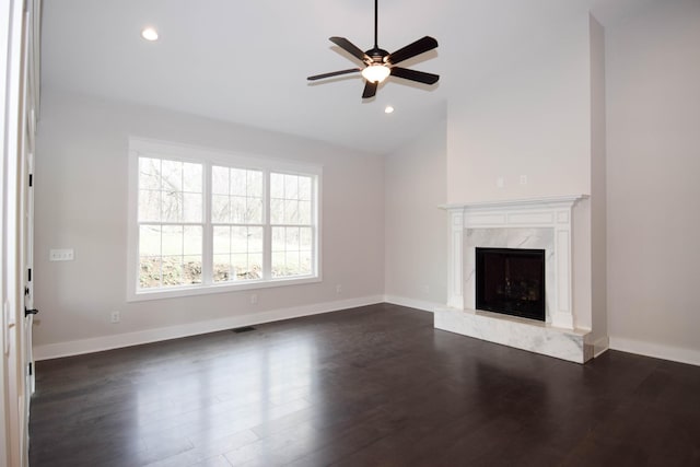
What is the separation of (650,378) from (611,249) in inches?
60.4

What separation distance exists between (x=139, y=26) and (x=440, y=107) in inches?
161

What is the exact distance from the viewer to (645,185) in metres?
4.08

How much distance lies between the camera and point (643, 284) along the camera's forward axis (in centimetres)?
411

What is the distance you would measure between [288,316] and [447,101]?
4.19 m

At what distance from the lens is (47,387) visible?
3.19 metres

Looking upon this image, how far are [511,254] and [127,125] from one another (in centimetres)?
515

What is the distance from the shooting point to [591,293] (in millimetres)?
4020

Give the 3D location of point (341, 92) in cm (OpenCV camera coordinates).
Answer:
(-11, -196, 500)

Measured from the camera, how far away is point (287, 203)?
6.04 meters

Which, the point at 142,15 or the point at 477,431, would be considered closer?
the point at 477,431

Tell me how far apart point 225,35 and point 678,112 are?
15.9 feet

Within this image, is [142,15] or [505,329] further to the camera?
[505,329]

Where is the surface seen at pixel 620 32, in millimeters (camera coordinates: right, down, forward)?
(3202, -2381, 4254)

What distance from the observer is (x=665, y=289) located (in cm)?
397

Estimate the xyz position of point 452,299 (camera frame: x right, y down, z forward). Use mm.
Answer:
(1482, 951, 5211)

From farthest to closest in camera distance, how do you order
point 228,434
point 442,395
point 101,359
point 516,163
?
point 516,163, point 101,359, point 442,395, point 228,434

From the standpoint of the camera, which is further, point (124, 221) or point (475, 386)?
point (124, 221)

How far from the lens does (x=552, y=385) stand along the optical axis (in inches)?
129

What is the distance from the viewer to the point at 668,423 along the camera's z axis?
2.62m

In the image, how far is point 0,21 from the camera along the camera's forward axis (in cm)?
105

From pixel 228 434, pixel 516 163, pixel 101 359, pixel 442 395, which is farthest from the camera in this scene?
pixel 516 163

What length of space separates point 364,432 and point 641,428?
6.47ft
